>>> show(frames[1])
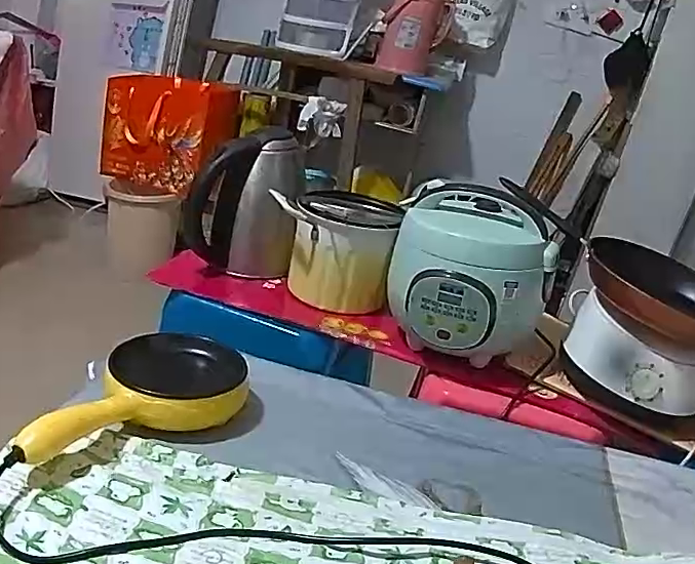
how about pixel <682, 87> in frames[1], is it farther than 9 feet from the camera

no

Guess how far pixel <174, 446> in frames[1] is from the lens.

1.9 feet

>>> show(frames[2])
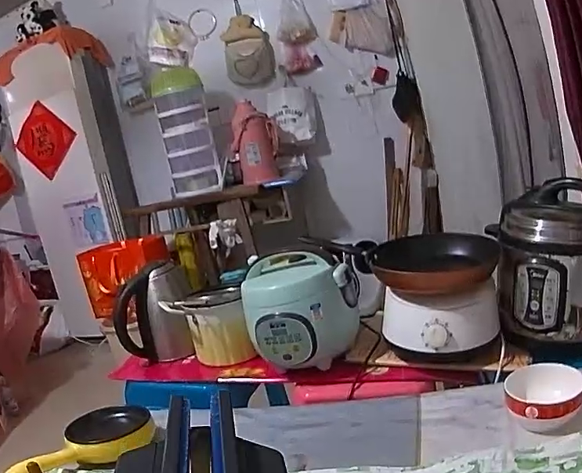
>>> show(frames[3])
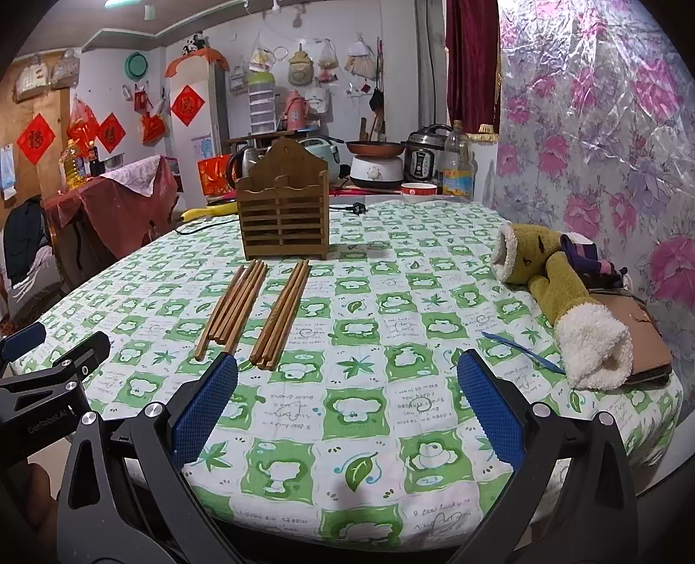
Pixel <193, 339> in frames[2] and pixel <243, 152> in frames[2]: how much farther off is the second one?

3.6 feet

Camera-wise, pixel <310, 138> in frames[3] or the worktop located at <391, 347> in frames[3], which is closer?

the worktop located at <391, 347> in frames[3]

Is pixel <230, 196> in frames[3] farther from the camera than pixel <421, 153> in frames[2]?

no

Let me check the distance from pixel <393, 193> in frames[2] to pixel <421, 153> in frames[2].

0.8 feet

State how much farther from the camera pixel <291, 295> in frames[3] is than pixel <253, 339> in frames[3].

0.2 feet

